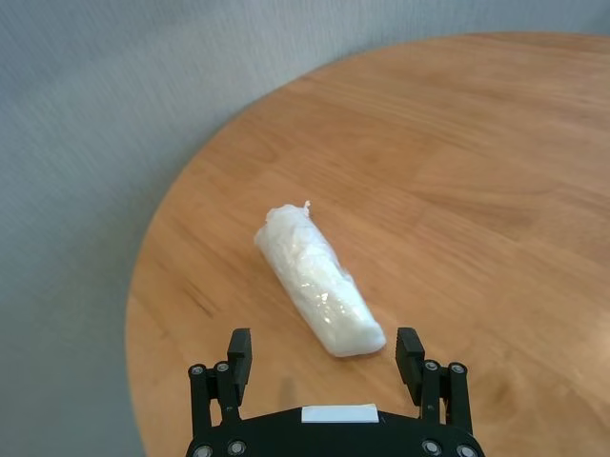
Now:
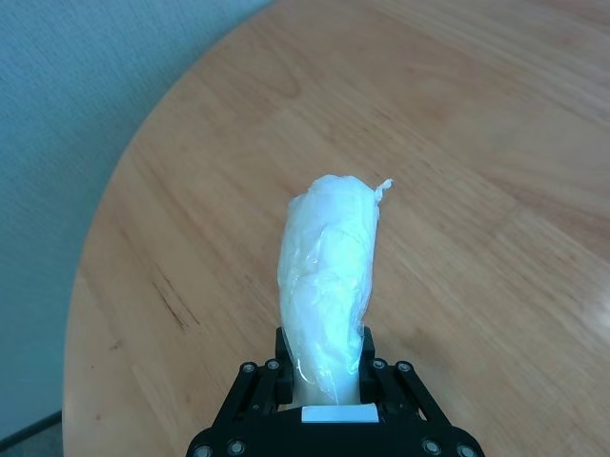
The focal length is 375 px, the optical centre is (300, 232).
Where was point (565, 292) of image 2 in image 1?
[464, 251]
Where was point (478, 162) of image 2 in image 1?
[401, 183]
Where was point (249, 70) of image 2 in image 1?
[240, 149]
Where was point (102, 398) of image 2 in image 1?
[157, 371]
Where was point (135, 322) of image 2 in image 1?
[176, 318]
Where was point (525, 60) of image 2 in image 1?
[425, 119]
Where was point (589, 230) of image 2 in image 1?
[475, 213]
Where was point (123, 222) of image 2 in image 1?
[160, 257]
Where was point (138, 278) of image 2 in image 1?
[175, 291]
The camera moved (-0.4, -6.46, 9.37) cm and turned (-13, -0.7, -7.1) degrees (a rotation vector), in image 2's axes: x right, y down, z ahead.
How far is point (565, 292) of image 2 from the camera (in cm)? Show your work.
Same point in image 1: (464, 251)
Lens distortion: small
With the camera's turn undone = (464, 251) rotated by (13, 0.7, 7.1) degrees = (473, 186)
Parallax in y = 186 − 292 = -106 px
Pixels from centre = 186 − 232 = -46 px
Depth = (focal length × move down − pixels from centre × move ahead) ÷ parallax = (375 × (-6.46) − (-46) × 9.37) ÷ (-106) = (-2422.5 − (-431.02)) ÷ (-106) = -1991.48 ÷ (-106) = 18.8 cm
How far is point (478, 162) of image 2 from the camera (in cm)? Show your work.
Same point in image 1: (401, 183)
Lens distortion: small
With the camera's turn undone = (401, 183) rotated by (13, 0.7, 7.1) degrees = (423, 106)
Parallax in y = 106 − 162 = -56 px
Pixels from centre = 106 − 232 = -126 px
Depth = (focal length × move down − pixels from centre × move ahead) ÷ parallax = (375 × (-6.46) − (-126) × 9.37) ÷ (-56) = (-2422.5 − (-1180.62)) ÷ (-56) = -1241.88 ÷ (-56) = 22.2 cm
